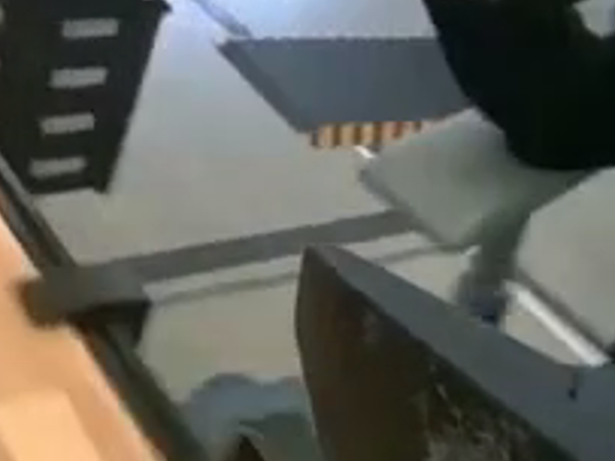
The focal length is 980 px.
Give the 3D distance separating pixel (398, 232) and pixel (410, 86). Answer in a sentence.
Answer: A straight line from pixel (398, 232) to pixel (410, 86) would be 75 cm long.
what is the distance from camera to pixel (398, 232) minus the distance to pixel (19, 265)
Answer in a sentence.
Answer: From the camera, pixel (398, 232) is more distant than pixel (19, 265) by 166 cm.
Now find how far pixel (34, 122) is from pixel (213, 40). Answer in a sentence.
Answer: Pixel (213, 40) and pixel (34, 122) are 192 cm apart.
